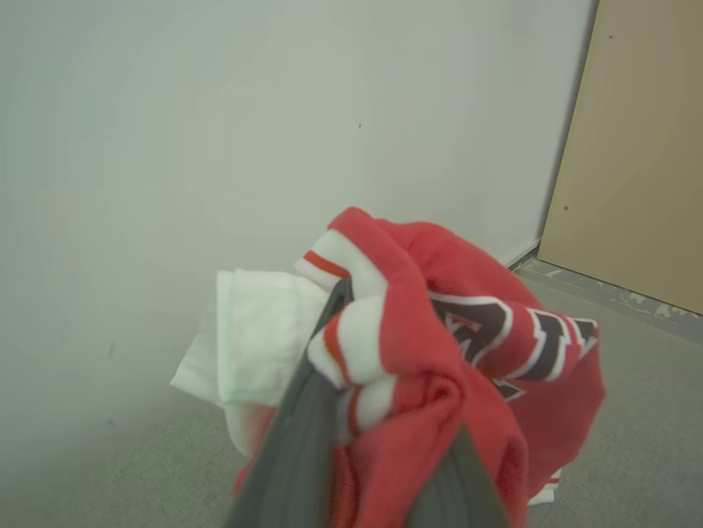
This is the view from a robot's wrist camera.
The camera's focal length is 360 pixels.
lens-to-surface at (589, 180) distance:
1016 mm
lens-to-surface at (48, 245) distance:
317 mm
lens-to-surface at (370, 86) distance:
546 mm
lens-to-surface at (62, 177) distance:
314 mm
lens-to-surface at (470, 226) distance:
877 mm
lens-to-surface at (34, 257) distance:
311 mm
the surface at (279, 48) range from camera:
429 mm
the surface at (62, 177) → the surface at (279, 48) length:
273 mm
